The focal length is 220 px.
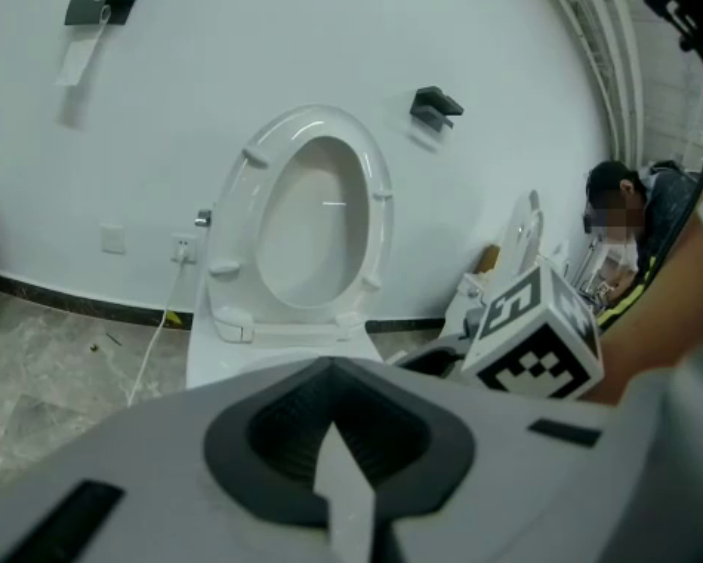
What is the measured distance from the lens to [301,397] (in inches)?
3.08

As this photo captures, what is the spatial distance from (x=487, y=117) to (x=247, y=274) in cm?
120.5

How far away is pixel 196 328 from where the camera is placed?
1.202 feet

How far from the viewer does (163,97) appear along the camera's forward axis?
0.356 m

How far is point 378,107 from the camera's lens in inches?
24.34

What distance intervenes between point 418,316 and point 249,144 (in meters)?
1.274

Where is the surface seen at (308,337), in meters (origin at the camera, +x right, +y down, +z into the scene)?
(-0.083, 0.110, 0.435)

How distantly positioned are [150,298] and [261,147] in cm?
74.2

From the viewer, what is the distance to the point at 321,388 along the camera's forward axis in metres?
0.093

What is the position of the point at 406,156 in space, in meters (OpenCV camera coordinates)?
(0.216, -0.470, 0.760)

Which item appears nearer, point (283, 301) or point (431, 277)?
point (283, 301)

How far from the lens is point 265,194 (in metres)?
0.319

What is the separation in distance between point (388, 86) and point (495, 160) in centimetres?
72.9

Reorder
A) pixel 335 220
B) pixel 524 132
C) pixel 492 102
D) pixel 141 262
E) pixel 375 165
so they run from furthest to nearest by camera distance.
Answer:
pixel 524 132 > pixel 492 102 > pixel 141 262 > pixel 335 220 > pixel 375 165

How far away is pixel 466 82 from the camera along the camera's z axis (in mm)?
672

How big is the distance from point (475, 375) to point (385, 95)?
834mm

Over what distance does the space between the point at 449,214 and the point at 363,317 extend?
0.790 m

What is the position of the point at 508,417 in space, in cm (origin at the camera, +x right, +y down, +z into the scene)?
(4.6, 4.1, 5.6)

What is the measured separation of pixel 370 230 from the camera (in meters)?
0.427

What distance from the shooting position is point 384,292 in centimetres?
110.9

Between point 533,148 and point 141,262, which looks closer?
point 141,262

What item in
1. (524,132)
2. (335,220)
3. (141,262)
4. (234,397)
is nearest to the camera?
(234,397)

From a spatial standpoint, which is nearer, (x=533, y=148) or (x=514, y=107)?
(x=514, y=107)
